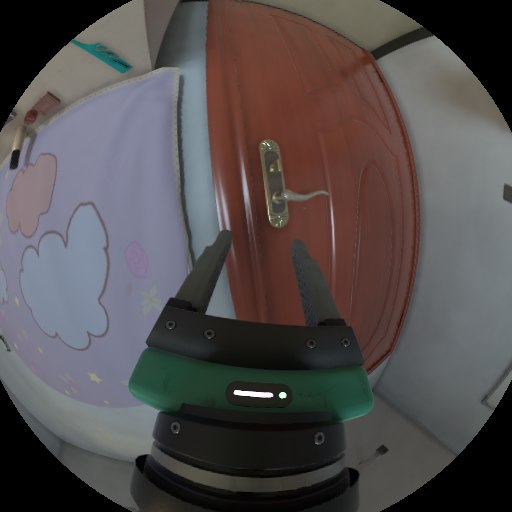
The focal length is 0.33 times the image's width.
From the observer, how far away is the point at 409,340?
707 mm

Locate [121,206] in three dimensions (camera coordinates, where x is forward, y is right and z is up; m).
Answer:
(0.209, -0.218, 0.080)

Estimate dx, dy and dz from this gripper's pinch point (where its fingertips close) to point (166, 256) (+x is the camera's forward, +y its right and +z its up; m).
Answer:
(0.088, -0.153, -0.014)

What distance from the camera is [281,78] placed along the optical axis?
0.272 m

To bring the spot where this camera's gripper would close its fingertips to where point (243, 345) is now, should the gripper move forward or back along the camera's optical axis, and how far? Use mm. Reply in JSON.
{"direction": "back", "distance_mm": 115}

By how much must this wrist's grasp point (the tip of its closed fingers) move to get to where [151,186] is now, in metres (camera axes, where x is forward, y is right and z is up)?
(0.055, -0.173, 0.098)

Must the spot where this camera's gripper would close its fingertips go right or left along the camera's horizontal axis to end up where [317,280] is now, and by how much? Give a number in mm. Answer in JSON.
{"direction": "right", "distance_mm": 34}

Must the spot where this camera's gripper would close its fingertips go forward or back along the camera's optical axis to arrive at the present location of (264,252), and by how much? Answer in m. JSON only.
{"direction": "forward", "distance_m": 0.180}

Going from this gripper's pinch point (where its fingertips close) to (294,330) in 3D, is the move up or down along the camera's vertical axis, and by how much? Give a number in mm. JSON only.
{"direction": "down", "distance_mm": 42}

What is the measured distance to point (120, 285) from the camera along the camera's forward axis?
23.1cm

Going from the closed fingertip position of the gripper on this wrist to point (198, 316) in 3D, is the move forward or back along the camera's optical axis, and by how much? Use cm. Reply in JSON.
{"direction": "back", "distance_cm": 10.7}

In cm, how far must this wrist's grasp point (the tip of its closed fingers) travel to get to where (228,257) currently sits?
15.4

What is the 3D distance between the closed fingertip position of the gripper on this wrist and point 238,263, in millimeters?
155

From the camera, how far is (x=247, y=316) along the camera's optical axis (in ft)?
1.124

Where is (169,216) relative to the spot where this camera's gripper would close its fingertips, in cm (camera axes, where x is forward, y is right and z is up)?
(7.8, -14.4, 5.0)

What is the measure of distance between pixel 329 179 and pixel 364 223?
0.604ft

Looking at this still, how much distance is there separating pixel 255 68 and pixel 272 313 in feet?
2.060

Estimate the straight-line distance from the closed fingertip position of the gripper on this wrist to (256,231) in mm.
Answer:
155

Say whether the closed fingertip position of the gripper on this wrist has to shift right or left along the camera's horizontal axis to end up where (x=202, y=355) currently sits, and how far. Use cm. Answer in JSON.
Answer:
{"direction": "left", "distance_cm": 2.3}

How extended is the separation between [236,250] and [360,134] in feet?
1.776
